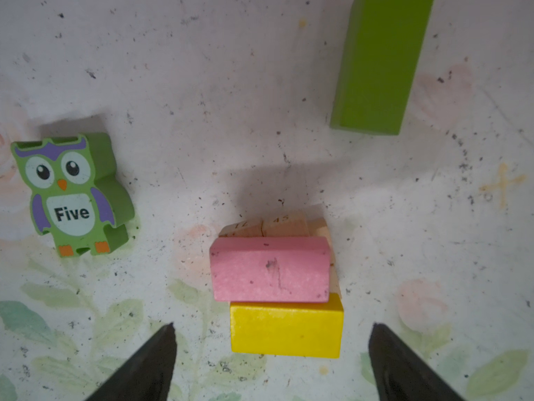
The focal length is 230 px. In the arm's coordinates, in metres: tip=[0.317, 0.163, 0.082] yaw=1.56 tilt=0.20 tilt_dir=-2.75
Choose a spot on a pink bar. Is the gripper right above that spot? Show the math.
Pink bar: pixel (269, 269)
Spot straight below the gripper: (274, 294)
Gap right in the picture ≈ -0.003 m
Gap up in the picture ≈ 0.013 m
Picture right, in the arm's axes = (cos(yaw), sin(yaw)) = (cos(1.56), sin(1.56)) = (0.011, 1.000)
Picture up, in the arm's axes = (-sin(yaw), cos(yaw)) = (-1.000, 0.011)
Move = gap right × picture right + gap up × picture up = -0.003 × (0.011, 1.000) + 0.013 × (-1.000, 0.011) = (-0.013, -0.003) m
New position = tip + move = (0.317, 0.163) + (-0.013, -0.003) = (0.304, 0.160) m
Distance to move = √((-0.013)² + (-0.003)²) = 0.013 m
Lined up (within 0.02 m)? 0.013 < 0.02, so yes
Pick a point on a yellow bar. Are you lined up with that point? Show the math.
Yellow bar: pixel (285, 330)
Spot straight below the gripper: (274, 294)
Gap right in the picture ≈ 0.005 m
Gap up in the picture ≈ -0.020 m
Picture right, in the arm's axes = (cos(yaw), sin(yaw)) = (cos(1.56), sin(1.56)) = (0.011, 1.000)
Picture up, in the arm's axes = (-sin(yaw), cos(yaw)) = (-1.000, 0.011)
Move = gap right × picture right + gap up × picture up = 0.005 × (0.011, 1.000) + (-0.020) × (-1.000, 0.011) = (0.020, 0.005) m
New position = tip + move = (0.317, 0.163) + (0.020, 0.005) = (0.337, 0.168) m
Distance to move = √(0.020² + 0.005²) = 0.021 m
Lined up (within 0.02 m)? 0.021 ≥ 0.02, so no
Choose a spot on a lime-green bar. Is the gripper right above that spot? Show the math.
Lime-green bar: pixel (379, 55)
Spot straight below the gripper: (274, 294)
Gap right in the picture ≈ 0.046 m
Gap up in the picture ≈ 0.106 m
Picture right, in the arm's axes = (cos(yaw), sin(yaw)) = (cos(1.56), sin(1.56)) = (0.011, 1.000)
Picture up, in the arm's axes = (-sin(yaw), cos(yaw)) = (-1.000, 0.011)
Move = gap right × picture right + gap up × picture up = 0.046 × (0.011, 1.000) + 0.106 × (-1.000, 0.011) = (-0.105, 0.047) m
New position = tip + move = (0.317, 0.163) + (-0.105, 0.047) = (0.212, 0.210) m
Distance to move = √((-0.105)² + 0.047²) = 0.115 m
Lined up (within 0.02 m)? 0.115 ≥ 0.02, so no
